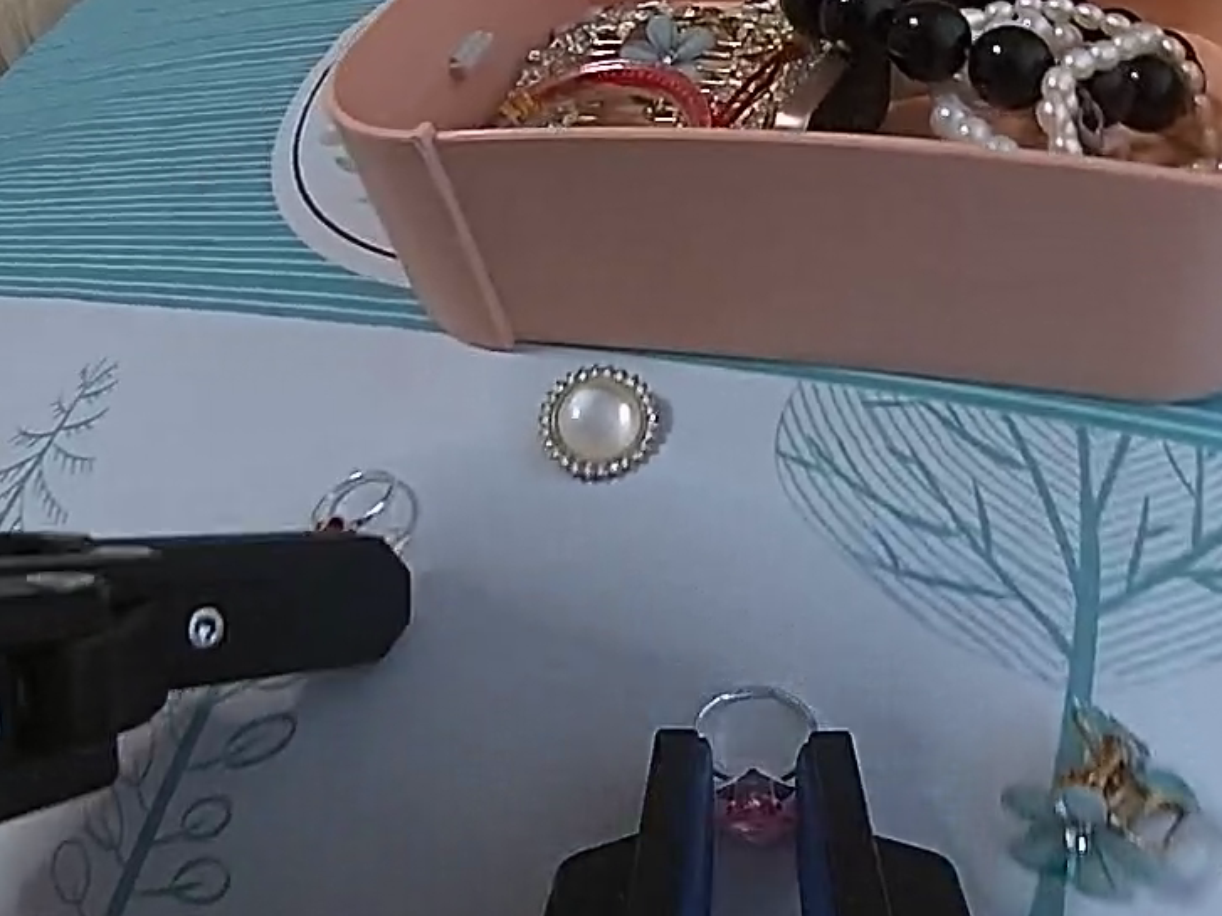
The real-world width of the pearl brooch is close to twenty-two millimetres.
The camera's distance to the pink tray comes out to one hundred sixty-three millimetres.
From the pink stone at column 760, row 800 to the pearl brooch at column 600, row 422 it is eighty millimetres.
